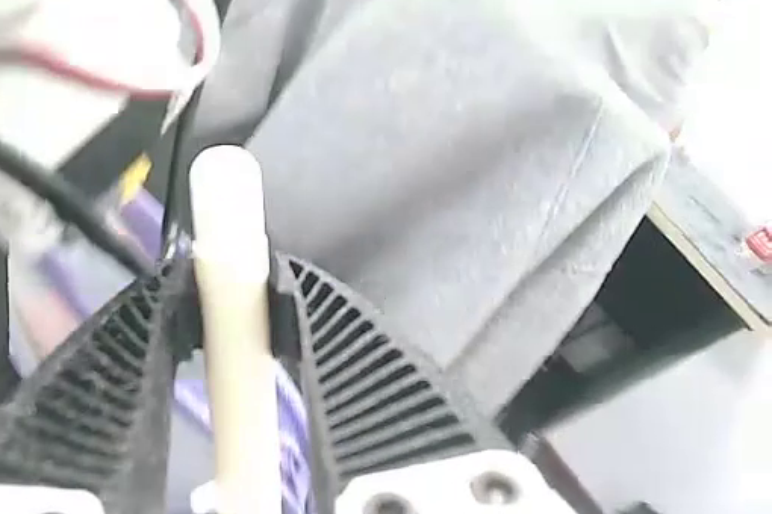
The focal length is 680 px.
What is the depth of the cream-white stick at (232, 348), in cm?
12.6
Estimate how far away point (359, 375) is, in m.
0.10
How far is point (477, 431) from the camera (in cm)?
8.7
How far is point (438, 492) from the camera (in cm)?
7.6
